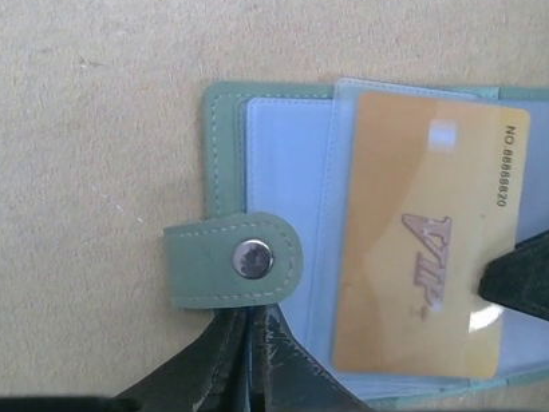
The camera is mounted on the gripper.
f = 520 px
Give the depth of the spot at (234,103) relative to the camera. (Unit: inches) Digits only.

6.0

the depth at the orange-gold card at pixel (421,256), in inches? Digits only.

6.3

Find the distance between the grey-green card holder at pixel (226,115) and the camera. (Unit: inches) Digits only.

5.9

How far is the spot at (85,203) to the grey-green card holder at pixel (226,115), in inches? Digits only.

1.8

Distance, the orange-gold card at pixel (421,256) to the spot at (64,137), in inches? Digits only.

4.3

